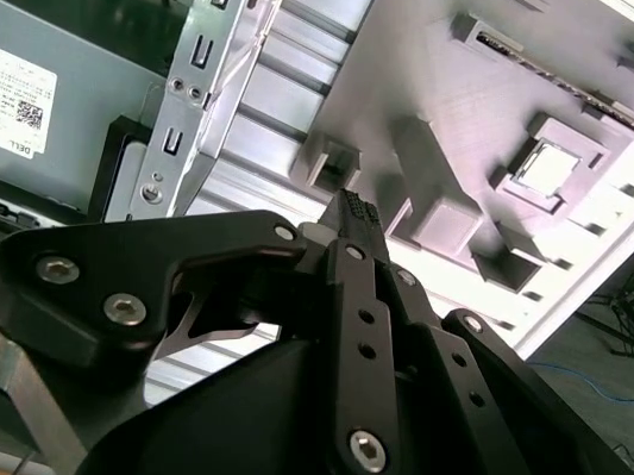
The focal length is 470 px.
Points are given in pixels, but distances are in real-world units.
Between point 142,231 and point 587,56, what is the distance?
339 millimetres

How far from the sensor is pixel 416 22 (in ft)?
1.035

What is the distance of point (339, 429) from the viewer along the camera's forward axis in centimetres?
6.5

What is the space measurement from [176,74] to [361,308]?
125 millimetres

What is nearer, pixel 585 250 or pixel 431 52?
pixel 431 52

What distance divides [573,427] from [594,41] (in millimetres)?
311

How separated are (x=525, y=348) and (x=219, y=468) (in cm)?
46.8

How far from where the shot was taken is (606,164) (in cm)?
35.8

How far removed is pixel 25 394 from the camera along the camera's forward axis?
2.85 inches

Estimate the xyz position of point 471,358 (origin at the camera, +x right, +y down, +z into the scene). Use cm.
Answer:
(3.2, 2.5, 9.7)

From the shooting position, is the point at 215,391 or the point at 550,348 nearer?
the point at 215,391

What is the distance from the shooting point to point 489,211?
1.261ft

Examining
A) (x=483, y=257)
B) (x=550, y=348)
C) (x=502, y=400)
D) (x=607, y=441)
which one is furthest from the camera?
(x=607, y=441)

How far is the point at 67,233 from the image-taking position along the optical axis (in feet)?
0.273

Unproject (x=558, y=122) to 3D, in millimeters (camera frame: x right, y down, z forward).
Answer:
(170, -81, 332)

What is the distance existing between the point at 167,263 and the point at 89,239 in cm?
1.4

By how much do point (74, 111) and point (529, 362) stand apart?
171.4cm

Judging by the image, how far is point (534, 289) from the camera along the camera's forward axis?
16.96 inches

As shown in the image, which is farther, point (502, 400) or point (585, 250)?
point (585, 250)

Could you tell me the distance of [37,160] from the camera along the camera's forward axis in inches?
8.23

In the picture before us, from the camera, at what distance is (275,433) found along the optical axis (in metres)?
0.068

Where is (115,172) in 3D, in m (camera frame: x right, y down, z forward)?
(-0.085, -0.028, 0.199)

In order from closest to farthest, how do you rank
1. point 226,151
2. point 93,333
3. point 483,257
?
point 93,333, point 226,151, point 483,257
